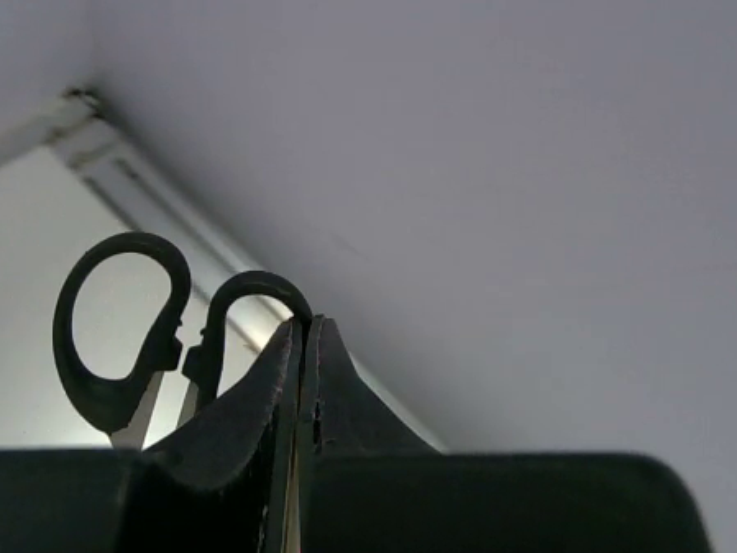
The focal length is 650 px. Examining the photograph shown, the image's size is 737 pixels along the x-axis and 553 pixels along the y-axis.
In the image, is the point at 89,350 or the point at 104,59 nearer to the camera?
the point at 89,350

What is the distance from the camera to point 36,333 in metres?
0.406

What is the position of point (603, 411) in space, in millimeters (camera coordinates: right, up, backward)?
(121, -70, -346)

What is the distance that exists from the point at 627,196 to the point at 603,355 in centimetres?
9.4

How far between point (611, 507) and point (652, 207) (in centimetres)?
24.6

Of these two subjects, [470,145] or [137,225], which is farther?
[137,225]

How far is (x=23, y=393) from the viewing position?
387 mm

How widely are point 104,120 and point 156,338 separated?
42.3 cm

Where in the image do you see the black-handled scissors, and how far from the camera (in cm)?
[120, 332], 42.2 cm

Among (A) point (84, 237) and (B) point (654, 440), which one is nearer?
(B) point (654, 440)

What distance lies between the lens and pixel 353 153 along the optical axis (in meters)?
0.353

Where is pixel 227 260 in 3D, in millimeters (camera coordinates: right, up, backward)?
(-107, 13, -489)

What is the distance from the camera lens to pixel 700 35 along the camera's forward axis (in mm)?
207

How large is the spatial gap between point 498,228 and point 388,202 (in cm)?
6.9

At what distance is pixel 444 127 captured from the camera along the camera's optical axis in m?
0.299

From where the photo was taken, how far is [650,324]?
0.291 metres

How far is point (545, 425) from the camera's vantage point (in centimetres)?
38.7

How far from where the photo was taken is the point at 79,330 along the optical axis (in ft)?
1.358
